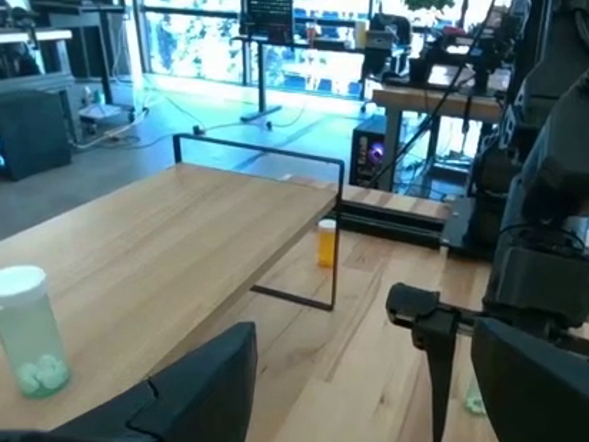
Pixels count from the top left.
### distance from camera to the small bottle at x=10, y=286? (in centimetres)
It's roughly 20.9 cm from the lens.

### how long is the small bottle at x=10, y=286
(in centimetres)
6.5 cm, roughly.

